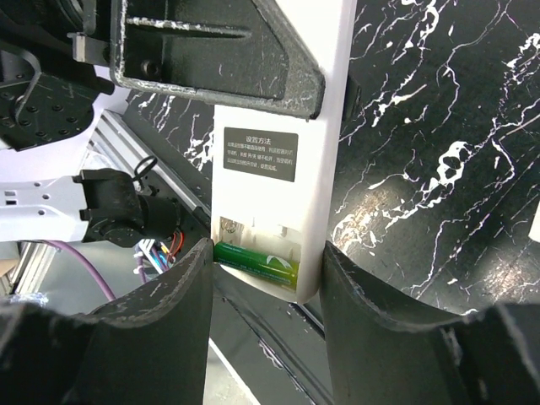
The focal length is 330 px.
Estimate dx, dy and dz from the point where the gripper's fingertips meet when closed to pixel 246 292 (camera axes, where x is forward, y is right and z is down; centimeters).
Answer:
(27.2, -3.2, 9.1)

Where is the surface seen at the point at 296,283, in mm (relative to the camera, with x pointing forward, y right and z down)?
(127, 9, 29)

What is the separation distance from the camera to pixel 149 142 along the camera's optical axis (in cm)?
57.1

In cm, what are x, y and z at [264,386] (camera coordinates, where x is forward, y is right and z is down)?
(39.2, -1.1, 21.6)

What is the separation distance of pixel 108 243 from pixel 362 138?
483 millimetres

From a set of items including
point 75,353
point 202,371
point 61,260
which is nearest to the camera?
point 75,353

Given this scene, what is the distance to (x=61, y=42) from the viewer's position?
0.201 meters

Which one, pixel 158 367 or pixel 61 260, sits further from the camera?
pixel 61 260

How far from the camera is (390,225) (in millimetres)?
337

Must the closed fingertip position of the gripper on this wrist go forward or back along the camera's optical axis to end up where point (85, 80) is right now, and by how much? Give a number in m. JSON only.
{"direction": "forward", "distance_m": 0.058}

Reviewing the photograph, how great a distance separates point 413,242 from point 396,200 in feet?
0.148

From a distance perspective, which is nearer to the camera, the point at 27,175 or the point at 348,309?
the point at 348,309

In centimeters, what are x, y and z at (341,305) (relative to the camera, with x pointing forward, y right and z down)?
(9.7, 2.0, 2.9)

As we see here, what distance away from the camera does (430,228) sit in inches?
12.46

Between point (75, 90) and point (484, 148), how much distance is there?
331 mm

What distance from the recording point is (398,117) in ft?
1.128

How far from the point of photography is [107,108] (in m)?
0.646

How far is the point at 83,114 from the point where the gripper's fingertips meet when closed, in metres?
0.170

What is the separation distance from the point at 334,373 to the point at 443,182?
0.862 feet

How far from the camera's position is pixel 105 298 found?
0.586 metres

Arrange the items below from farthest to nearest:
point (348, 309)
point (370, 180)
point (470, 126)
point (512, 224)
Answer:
point (370, 180)
point (470, 126)
point (512, 224)
point (348, 309)

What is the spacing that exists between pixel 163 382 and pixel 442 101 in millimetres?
346

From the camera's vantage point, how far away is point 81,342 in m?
0.045

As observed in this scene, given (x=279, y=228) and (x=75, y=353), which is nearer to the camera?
(x=75, y=353)

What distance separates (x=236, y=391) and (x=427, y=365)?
0.425 meters

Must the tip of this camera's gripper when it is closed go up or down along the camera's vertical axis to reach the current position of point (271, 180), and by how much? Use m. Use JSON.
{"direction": "up", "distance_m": 0.029}

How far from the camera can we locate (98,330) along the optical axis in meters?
0.045
